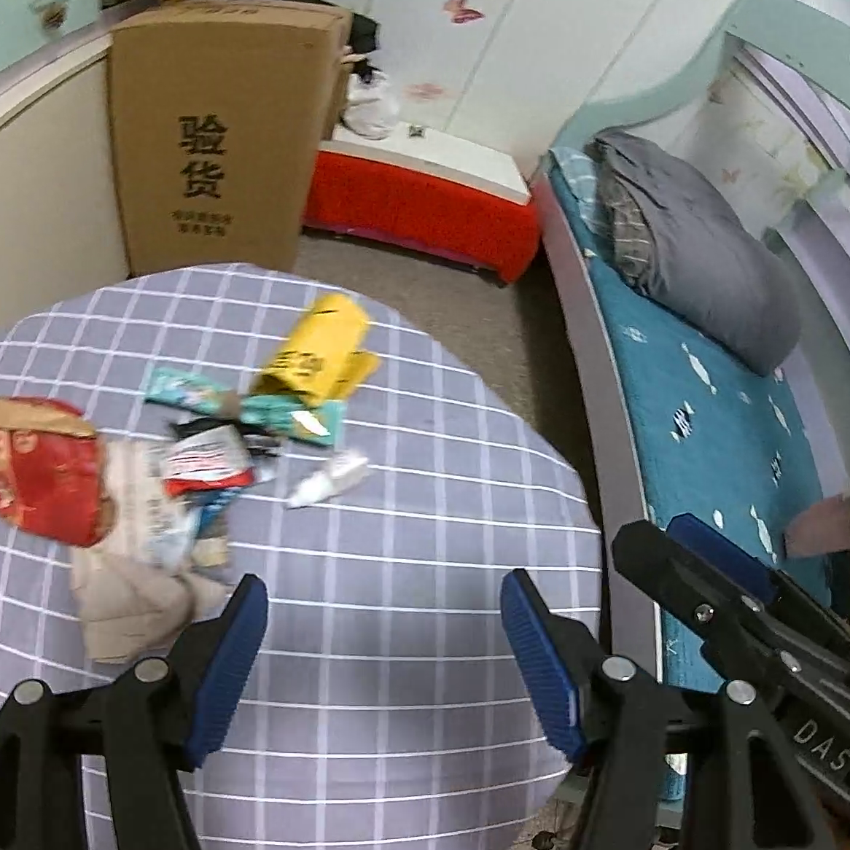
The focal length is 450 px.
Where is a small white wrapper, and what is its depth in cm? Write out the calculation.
Location: (328, 481)
Opposite edges: (285, 504), (366, 457)
Apparent size = sqrt((366 - 285)^2 + (504 - 457)^2) = 94 px
Physical size ≈ 6.1 cm
Distance = focal length * physical size / apparent size = 450 * 6.1 / 94 = 29.2 cm
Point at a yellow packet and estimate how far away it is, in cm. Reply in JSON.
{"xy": [316, 355], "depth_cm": 28.7}
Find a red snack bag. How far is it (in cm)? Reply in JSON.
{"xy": [39, 474], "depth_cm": 21.1}
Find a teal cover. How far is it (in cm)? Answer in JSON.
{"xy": [706, 386], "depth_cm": 100.5}
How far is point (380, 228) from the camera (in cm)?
129.0
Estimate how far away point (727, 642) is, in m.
0.080
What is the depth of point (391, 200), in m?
1.191
